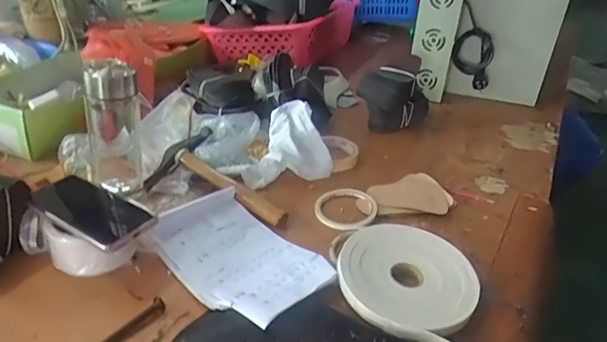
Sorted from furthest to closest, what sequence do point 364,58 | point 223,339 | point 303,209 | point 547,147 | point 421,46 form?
point 364,58, point 421,46, point 547,147, point 303,209, point 223,339

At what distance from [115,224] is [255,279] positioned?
284 mm

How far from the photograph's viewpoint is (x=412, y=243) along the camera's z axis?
0.590 meters

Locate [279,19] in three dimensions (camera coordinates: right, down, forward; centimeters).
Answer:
(-5.6, -35.8, 109.4)

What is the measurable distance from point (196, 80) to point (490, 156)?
0.563 metres

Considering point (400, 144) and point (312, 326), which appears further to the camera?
point (400, 144)

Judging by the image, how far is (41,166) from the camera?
2.657 ft

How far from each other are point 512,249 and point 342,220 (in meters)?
0.231

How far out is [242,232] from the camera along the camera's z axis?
2.058 feet

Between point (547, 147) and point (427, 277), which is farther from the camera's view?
point (547, 147)

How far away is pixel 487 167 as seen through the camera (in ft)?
2.651

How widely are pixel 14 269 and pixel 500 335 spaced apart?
56.5 cm

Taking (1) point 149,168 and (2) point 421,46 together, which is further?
(2) point 421,46

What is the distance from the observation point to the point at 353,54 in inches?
54.36

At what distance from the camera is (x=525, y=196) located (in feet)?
2.419

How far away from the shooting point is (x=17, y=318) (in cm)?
48.9

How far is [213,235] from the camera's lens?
0.608m

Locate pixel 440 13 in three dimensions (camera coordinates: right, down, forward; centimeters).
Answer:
(28.3, -32.3, 94.9)

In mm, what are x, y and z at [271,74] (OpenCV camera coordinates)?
(-57, -175, 834)

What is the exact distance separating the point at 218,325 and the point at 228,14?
0.839m

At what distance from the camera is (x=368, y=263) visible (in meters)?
0.561

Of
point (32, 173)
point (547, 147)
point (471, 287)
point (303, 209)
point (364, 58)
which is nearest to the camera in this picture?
point (471, 287)

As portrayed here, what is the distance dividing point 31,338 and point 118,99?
30.3 centimetres
